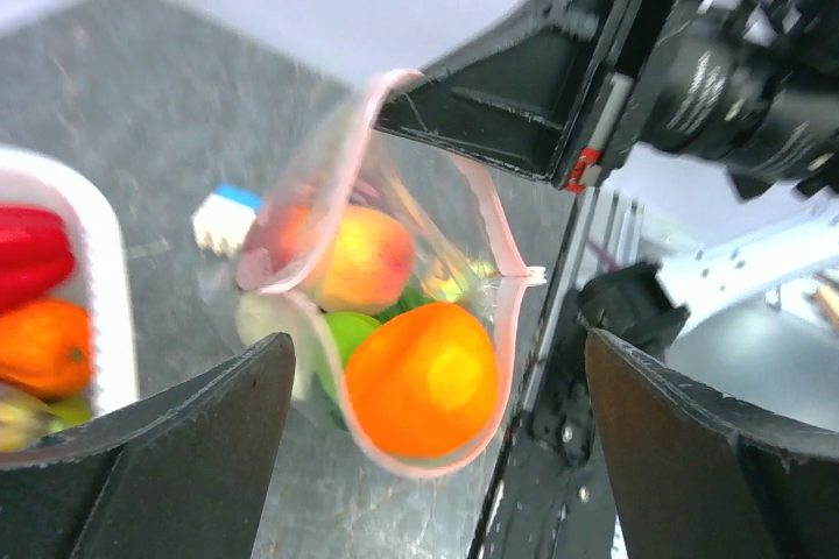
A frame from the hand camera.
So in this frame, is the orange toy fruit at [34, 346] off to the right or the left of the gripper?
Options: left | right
left
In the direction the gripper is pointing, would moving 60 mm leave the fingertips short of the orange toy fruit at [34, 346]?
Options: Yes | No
Yes
